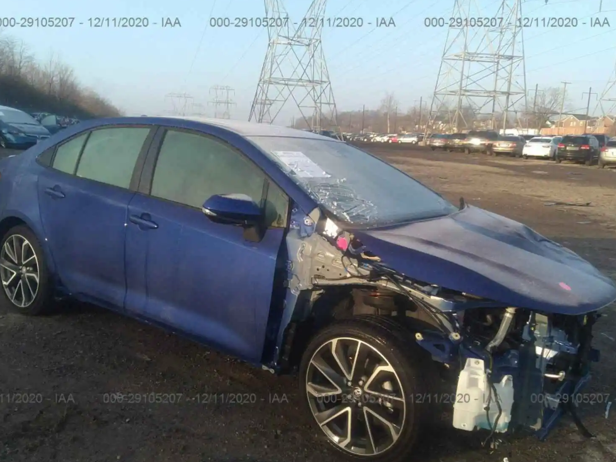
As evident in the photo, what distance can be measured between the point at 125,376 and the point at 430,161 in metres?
29.9

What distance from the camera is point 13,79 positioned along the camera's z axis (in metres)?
52.5

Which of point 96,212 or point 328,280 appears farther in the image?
point 96,212

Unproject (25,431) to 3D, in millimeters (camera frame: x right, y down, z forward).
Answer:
(-1504, 1069, 3325)

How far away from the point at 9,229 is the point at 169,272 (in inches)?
73.8

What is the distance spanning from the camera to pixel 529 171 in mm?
28162

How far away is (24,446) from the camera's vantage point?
125 inches

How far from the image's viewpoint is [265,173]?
3717 mm

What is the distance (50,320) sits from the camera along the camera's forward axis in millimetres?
4895

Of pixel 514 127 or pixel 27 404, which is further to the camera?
pixel 514 127

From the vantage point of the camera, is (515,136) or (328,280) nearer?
(328,280)

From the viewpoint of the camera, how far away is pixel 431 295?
3.08 m

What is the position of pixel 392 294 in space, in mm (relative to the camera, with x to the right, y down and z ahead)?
(436, 328, 3251)

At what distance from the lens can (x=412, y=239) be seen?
3423 mm

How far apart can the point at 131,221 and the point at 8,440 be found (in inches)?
59.1

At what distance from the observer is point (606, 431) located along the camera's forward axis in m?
3.74

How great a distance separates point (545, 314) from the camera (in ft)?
10.4

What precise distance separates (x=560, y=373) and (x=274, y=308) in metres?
1.57

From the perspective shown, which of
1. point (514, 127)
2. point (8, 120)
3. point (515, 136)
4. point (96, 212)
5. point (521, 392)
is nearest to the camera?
point (521, 392)

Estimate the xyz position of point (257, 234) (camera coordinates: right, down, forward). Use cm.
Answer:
(-29, 2, 353)

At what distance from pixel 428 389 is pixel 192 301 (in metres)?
1.53

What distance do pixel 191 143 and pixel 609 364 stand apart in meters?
3.48

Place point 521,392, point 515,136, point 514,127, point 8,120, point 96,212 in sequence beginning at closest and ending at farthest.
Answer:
1. point 521,392
2. point 96,212
3. point 8,120
4. point 515,136
5. point 514,127
